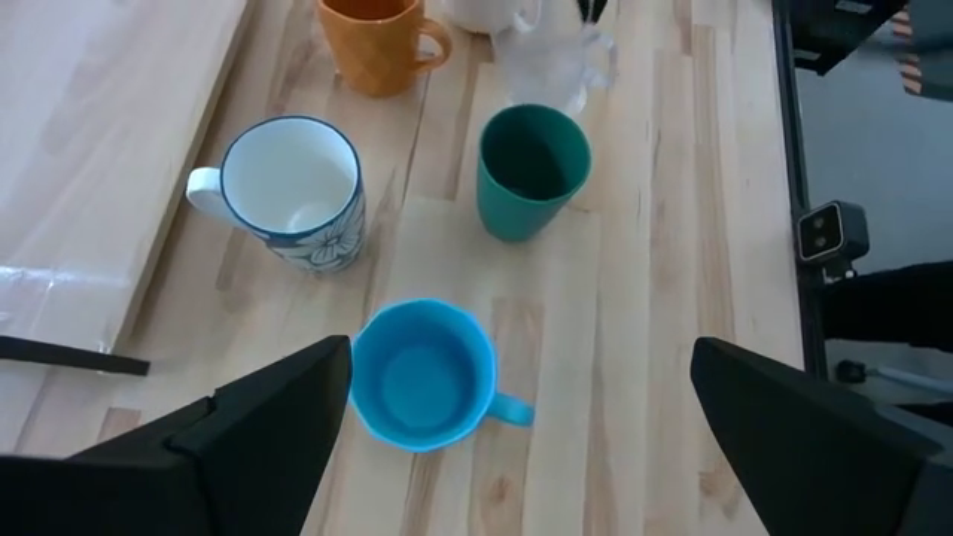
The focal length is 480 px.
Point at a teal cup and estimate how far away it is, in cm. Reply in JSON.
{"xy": [533, 146], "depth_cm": 37.5}
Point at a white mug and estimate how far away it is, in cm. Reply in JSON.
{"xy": [283, 191], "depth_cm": 31.5}
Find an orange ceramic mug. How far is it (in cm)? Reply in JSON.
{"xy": [375, 29], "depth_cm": 36.0}
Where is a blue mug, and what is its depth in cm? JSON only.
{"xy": [425, 395], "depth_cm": 36.3}
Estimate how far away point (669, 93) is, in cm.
48.7
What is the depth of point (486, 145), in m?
0.347
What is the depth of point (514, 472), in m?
0.359
